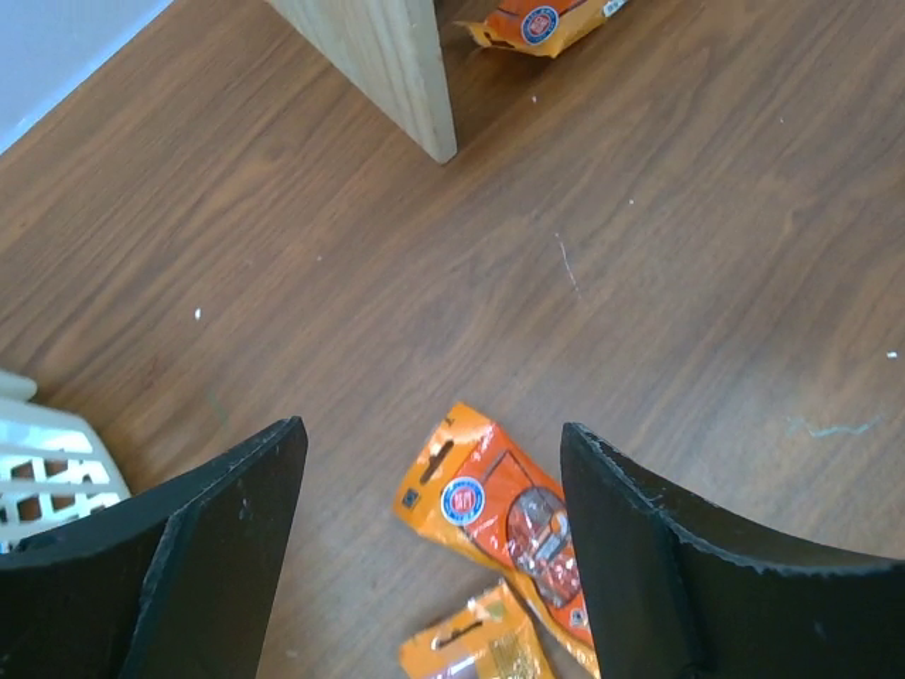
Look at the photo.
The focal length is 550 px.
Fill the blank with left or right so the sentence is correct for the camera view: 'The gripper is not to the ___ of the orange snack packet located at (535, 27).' right
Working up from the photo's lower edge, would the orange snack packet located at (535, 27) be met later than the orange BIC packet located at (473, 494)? yes
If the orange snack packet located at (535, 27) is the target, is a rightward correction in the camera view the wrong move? no
